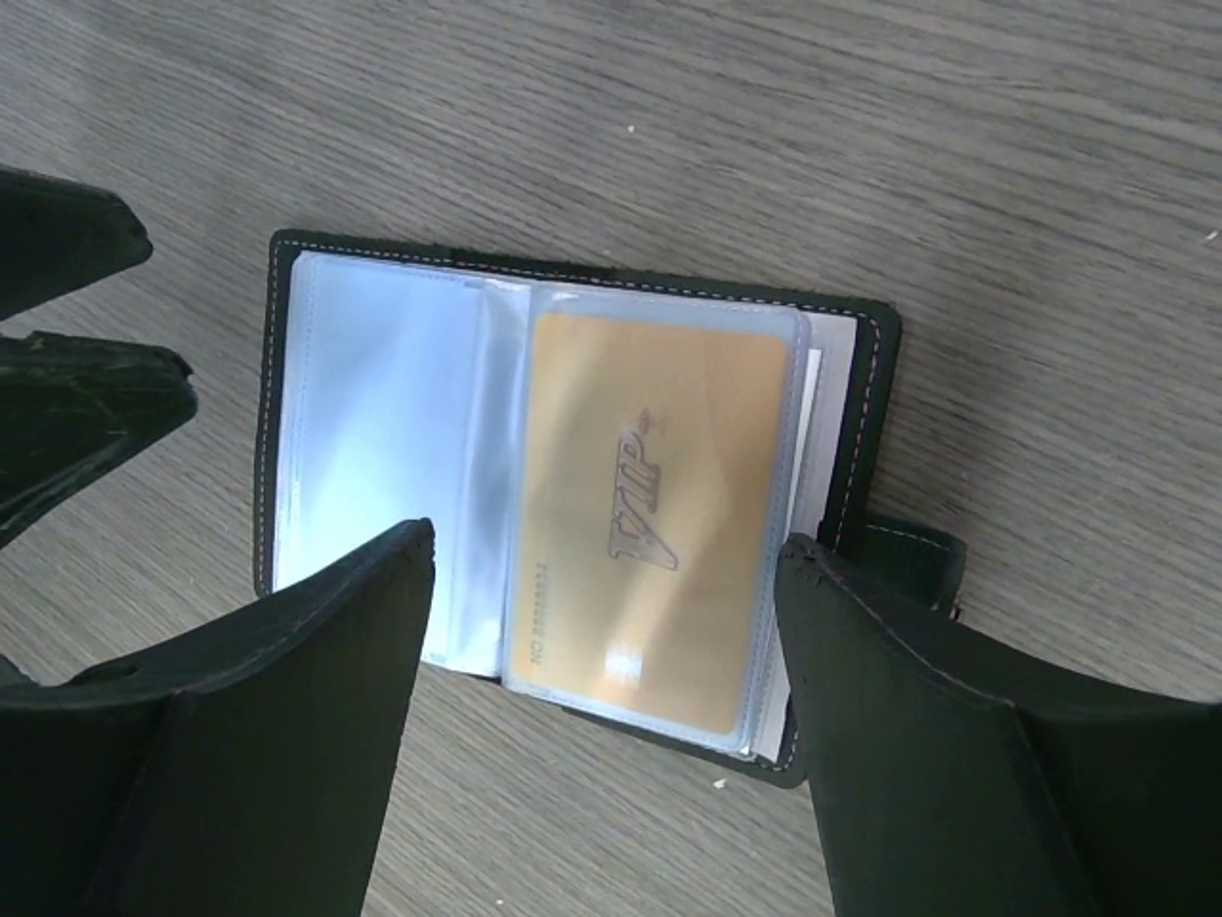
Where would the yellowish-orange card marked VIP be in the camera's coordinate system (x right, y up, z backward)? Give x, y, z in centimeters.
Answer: (0.8, 0.8, -15.5)
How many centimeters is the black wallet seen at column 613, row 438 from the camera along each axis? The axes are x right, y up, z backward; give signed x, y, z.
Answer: (0.0, 0.4, -15.9)
